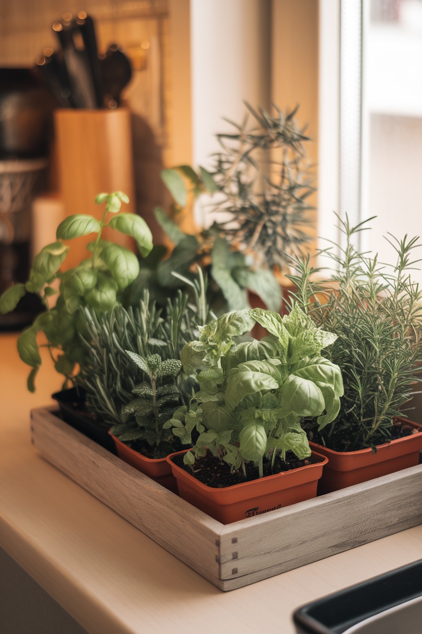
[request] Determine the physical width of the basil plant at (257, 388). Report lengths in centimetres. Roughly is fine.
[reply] 13 centimetres
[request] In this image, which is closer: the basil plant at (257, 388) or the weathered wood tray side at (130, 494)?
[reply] The basil plant
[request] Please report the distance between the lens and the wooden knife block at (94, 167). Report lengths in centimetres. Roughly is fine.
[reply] 141 centimetres
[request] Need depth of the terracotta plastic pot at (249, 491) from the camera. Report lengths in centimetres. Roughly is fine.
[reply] 83 centimetres
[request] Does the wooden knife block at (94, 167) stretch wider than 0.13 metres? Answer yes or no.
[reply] No
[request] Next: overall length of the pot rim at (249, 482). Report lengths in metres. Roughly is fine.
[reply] 0.11 metres
